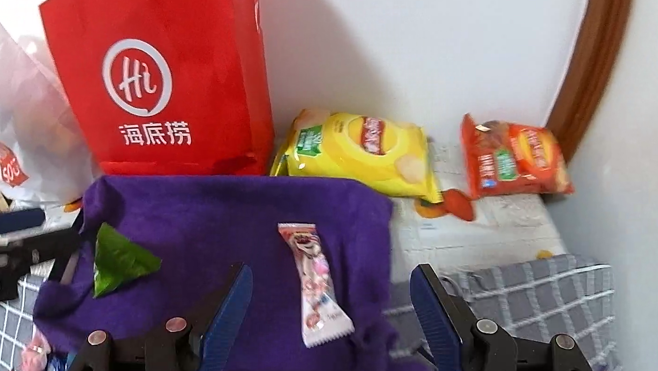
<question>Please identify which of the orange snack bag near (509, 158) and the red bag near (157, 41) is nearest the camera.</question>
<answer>It's the red bag.</answer>
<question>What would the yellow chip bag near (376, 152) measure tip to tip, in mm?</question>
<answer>Around 164 mm long.</answer>
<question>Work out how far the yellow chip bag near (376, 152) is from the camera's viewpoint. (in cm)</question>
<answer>Close to 31.6 cm.</answer>
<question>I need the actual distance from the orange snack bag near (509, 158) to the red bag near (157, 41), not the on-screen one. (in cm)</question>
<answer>Around 41.0 cm.</answer>
